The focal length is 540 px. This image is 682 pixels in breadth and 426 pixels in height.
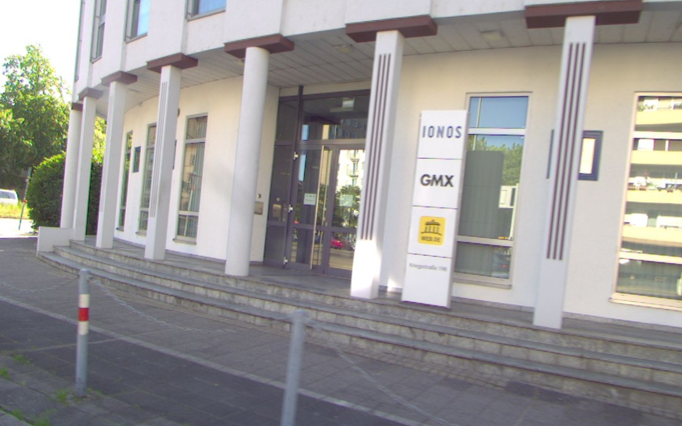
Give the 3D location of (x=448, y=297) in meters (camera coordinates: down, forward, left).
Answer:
(1.03, 6.72, -1.36)

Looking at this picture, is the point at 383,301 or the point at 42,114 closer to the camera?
the point at 383,301

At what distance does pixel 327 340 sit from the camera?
656cm

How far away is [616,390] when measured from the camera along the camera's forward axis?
16.9 ft

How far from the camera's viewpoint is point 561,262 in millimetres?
6142

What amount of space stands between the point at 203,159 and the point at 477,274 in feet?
20.7

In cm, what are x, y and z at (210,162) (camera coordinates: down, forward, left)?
(-100, 1139, 271)

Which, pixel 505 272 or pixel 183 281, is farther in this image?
pixel 183 281

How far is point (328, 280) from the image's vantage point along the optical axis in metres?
9.62

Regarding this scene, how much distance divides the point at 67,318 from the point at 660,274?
7.75 meters

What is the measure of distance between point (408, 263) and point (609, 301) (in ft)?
9.13

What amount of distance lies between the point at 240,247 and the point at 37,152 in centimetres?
6491

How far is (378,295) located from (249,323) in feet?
5.82

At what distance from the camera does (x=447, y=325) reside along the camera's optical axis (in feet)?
21.5

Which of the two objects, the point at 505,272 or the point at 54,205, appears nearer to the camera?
the point at 505,272

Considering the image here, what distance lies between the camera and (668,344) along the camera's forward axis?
589cm

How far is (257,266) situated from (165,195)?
2.38 meters

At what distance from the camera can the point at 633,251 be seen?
7.20 metres

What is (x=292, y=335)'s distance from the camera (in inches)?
267

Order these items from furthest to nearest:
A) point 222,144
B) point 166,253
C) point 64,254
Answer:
point 64,254, point 222,144, point 166,253

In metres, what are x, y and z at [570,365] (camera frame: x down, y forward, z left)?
(1.57, 5.62, -2.46)

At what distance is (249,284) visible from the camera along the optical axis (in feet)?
26.9

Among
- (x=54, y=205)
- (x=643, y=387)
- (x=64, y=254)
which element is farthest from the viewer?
(x=54, y=205)
